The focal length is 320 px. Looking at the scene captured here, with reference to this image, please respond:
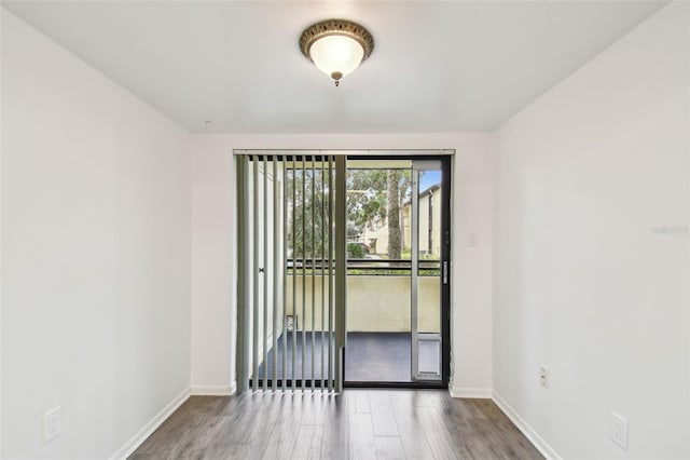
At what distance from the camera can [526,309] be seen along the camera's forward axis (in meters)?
2.30

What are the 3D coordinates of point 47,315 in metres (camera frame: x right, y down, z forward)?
(-1.38, 0.40, 1.51)

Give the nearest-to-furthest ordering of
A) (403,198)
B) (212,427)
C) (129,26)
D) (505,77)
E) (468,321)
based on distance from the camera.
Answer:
(129,26), (505,77), (212,427), (468,321), (403,198)

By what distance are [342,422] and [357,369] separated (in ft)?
3.26

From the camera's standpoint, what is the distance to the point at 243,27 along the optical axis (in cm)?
141

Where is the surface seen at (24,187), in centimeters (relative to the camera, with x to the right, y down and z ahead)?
(-138, -18, 140)

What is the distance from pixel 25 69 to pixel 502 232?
305cm

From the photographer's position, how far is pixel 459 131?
112 inches

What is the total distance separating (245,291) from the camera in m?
2.89

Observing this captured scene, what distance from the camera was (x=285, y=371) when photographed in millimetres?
2838

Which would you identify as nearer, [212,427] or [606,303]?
[606,303]

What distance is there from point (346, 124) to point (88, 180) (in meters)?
1.77

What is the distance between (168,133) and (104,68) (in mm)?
754

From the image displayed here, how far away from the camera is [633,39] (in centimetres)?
143

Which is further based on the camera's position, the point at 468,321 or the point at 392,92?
the point at 468,321

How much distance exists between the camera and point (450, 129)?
2.79 meters

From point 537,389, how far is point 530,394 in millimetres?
100

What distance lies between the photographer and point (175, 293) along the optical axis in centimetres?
261

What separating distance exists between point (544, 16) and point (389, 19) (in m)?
0.63

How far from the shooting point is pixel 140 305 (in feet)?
7.11

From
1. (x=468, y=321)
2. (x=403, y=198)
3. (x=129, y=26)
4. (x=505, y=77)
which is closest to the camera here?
(x=129, y=26)

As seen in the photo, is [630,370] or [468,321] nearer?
[630,370]

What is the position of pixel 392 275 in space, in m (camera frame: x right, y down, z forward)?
(0.68, 0.65, 4.59)
